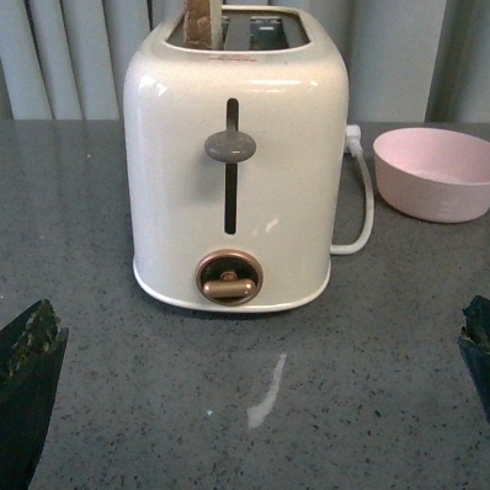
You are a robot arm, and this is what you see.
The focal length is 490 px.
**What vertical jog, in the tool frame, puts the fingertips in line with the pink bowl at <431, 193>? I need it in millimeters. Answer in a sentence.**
The up/down move of the end effector in its own frame that lines it up with the pink bowl at <431, 193> is 121 millimetres down.

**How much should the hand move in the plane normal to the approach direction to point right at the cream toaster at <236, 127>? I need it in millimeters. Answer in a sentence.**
Aligning the claw with the cream toaster at <236, 127> in gripper coordinates takes 6 millimetres to the right and 21 millimetres down.

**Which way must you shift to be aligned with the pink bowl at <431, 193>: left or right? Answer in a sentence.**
To center on the pink bowl at <431, 193>, the arm must translate right.

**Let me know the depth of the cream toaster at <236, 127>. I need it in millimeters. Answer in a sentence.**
The camera is separated from the cream toaster at <236, 127> by 244 millimetres.

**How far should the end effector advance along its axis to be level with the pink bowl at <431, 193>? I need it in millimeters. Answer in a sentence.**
Ignoring sideways offset, the pink bowl at <431, 193> is ahead of the fingertips along the approach axis by 265 millimetres.

